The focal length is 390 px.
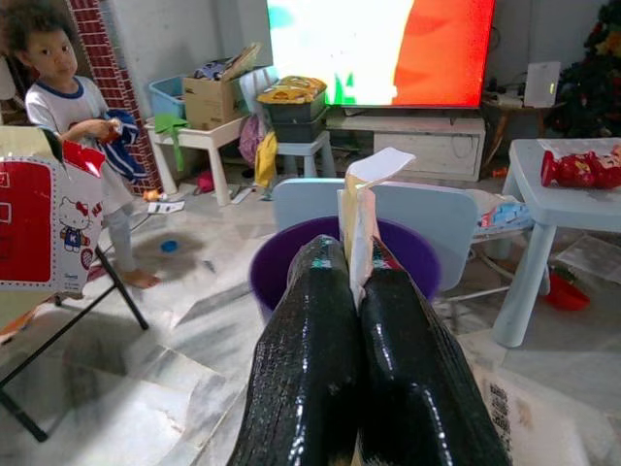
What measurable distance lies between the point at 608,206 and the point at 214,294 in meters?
1.211

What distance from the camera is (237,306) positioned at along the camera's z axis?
1385mm

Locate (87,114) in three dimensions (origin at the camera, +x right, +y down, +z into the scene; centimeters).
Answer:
(-78.5, -40.1, 140.9)

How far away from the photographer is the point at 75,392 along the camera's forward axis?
1131 millimetres

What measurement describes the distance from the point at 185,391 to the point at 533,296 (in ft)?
3.211

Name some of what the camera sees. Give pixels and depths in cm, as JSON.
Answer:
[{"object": "person", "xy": [67, 106], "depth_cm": 133.6}]

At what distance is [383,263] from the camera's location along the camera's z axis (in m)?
0.073

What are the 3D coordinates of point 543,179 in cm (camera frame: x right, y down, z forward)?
(60.6, -12.1, 100.4)

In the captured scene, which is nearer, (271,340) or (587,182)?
(271,340)

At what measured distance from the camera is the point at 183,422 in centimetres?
101.8

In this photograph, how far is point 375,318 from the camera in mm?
62

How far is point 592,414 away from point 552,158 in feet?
2.062

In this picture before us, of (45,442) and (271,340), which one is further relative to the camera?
(45,442)

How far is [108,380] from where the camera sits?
1157mm

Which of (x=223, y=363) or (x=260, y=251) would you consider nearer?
(x=260, y=251)

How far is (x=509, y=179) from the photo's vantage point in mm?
1316

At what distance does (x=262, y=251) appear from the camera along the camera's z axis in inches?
24.76

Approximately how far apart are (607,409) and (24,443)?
4.760ft
